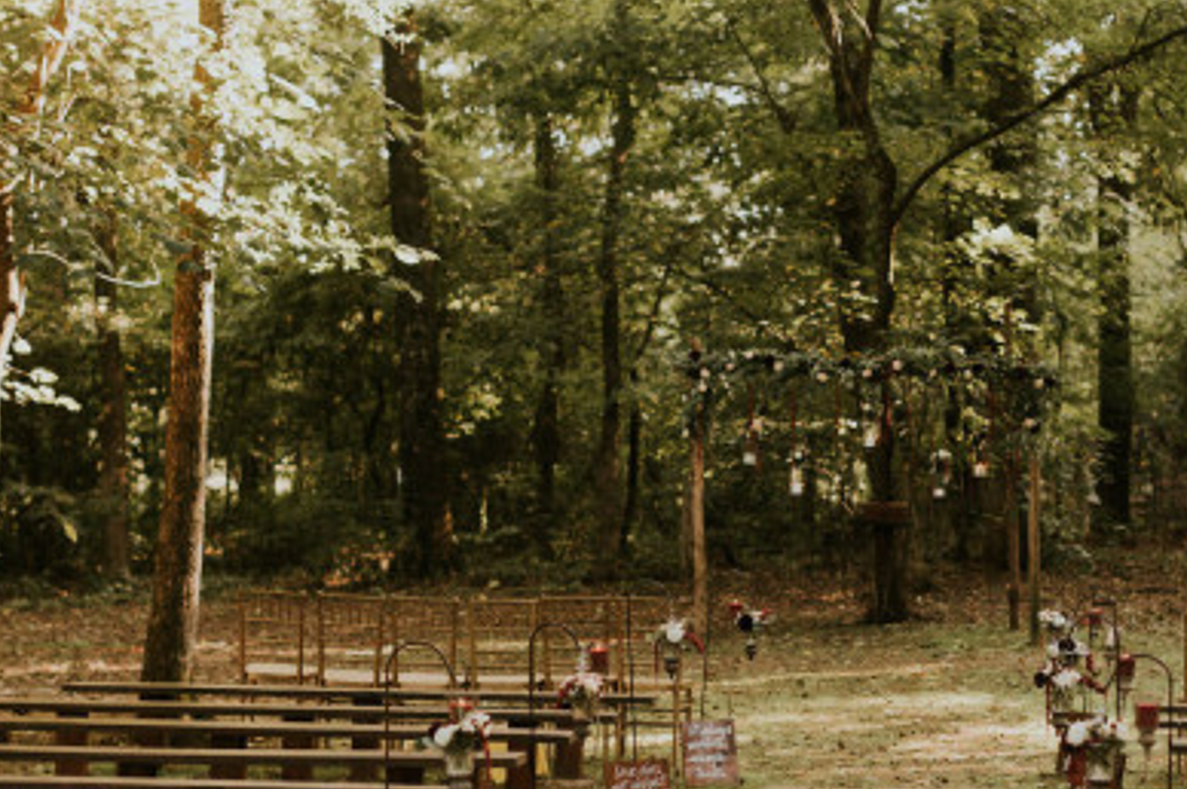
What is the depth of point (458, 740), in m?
6.426
